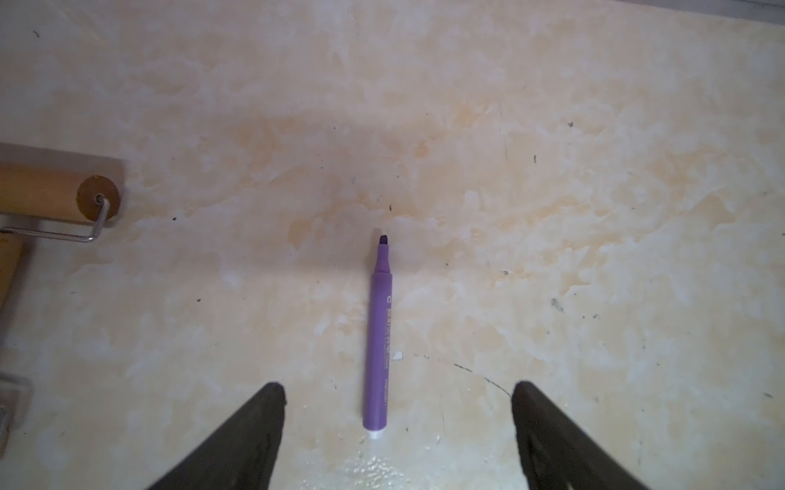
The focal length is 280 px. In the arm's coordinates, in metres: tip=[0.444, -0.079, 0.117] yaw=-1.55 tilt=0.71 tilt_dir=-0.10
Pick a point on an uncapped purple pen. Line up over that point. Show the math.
Uncapped purple pen: at (377, 339)
Where the gripper would land: (384, 357)
Error right in the picture ~ -0.005 m
Error up in the picture ~ 0.011 m
Picture right, in the arm's axes = (cos(yaw), sin(yaw)) = (cos(-1.55), sin(-1.55)) = (0.021, -1.000)
Picture up, in the arm's axes = (-sin(yaw), cos(yaw)) = (1.000, 0.021)
Move = error right * picture right + error up * picture up = -0.005 * (0.021, -1.000) + 0.011 * (1.000, 0.021) = (0.011, 0.005) m
Target = tip + move = (0.444, -0.079) + (0.011, 0.005) = (0.455, -0.074) m
Length of the move = sqrt(0.011**2 + 0.005**2) = 0.012 m
Lined up to begin with (within 0.02 m)? 0.012 < 0.02, so yes
